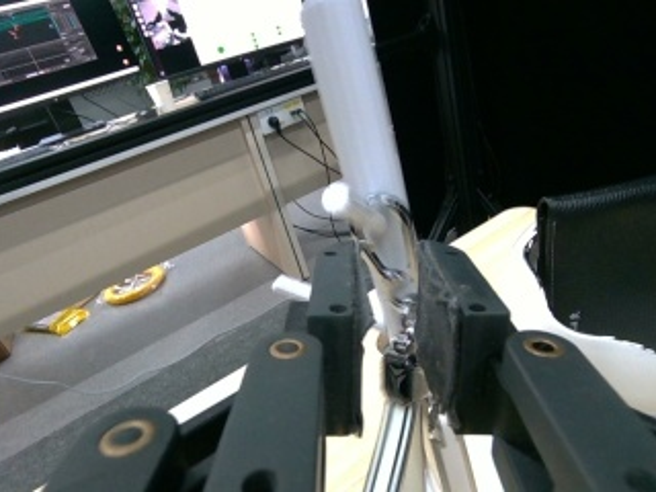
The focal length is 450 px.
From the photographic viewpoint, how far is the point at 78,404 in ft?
5.087

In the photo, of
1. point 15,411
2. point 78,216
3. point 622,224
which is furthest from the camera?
point 15,411

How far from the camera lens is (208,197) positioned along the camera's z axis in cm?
154.7

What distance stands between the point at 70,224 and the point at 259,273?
840 millimetres

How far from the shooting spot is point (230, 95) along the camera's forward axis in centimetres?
98.1

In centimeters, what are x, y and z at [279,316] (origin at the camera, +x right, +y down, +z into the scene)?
(-17.8, 26.6, 168.8)

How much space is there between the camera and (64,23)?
5.100ft

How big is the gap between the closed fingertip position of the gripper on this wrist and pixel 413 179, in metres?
1.392

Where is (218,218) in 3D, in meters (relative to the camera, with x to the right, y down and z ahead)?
(-0.382, -0.097, 1.589)

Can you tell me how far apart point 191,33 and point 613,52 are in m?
1.401

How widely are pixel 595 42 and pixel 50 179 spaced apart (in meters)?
1.136

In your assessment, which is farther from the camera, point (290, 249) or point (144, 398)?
point (290, 249)

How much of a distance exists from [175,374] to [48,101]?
3.512ft

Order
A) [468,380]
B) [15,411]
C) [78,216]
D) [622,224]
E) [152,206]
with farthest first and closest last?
[15,411] > [152,206] > [78,216] > [622,224] > [468,380]

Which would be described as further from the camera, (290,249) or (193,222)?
(290,249)

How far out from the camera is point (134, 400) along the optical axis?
4.885 ft

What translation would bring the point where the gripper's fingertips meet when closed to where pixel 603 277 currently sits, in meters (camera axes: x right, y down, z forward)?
(0.138, 0.010, 0.125)

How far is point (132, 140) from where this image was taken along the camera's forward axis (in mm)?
955

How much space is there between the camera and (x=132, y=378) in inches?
63.14

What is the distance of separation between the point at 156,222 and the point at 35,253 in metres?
0.341

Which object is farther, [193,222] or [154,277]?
[154,277]

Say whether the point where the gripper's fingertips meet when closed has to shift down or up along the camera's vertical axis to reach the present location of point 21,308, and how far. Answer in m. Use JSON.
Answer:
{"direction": "down", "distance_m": 0.178}

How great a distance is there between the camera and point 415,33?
3.885 ft

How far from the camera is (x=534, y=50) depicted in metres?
1.013

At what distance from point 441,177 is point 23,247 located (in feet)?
4.259

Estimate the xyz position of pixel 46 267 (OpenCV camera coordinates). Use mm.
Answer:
(-833, 64, 1361)

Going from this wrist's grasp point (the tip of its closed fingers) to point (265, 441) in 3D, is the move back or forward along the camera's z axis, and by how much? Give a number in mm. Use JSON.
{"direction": "back", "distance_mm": 61}
